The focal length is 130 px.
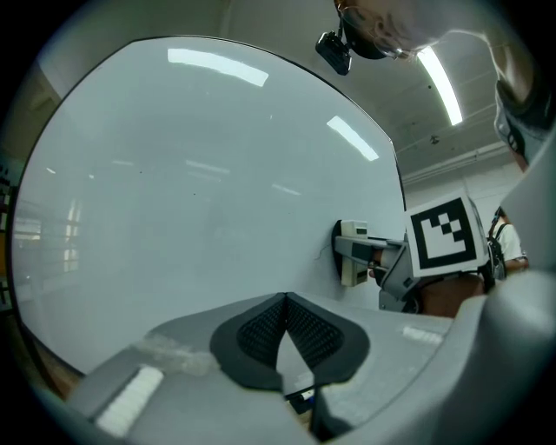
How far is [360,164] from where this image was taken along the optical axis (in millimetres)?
295

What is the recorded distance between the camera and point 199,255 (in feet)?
0.497

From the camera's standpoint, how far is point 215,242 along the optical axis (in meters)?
0.161

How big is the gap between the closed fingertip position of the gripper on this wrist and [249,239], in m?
0.090

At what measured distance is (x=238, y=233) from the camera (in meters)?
0.174

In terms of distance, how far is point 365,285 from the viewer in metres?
0.269

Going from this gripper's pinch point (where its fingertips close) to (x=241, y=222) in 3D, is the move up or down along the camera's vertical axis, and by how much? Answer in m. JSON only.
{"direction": "up", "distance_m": 0.053}

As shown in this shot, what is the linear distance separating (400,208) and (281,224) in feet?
1.644

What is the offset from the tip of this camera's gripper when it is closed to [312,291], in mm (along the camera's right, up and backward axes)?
(49, -67, -100)

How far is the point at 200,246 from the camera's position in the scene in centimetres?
15.3

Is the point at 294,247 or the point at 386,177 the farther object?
the point at 386,177

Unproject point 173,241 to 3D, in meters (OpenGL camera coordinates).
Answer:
(-0.135, -0.024, -0.140)

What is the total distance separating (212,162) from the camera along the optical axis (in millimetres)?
166

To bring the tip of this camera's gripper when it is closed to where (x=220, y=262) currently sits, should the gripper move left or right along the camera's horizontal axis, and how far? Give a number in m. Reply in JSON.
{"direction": "left", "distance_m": 0.087}

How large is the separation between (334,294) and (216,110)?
40.0cm

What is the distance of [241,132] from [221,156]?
0.058 metres

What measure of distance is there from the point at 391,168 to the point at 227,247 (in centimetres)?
59.6

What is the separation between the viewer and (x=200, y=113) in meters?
0.160

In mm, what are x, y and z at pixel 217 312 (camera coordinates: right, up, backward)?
(-38, -55, -66)

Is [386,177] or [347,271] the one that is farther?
[386,177]

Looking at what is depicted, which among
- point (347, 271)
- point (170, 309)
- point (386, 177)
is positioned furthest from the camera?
point (386, 177)

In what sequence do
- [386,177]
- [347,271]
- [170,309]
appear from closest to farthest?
[170,309] < [347,271] < [386,177]

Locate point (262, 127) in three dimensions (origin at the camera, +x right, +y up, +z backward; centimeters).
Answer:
(-2.9, 16.8, -19.9)

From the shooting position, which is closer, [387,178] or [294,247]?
[294,247]

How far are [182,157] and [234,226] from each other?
12.5 centimetres

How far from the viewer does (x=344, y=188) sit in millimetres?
260

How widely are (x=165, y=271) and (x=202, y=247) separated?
0.199 ft
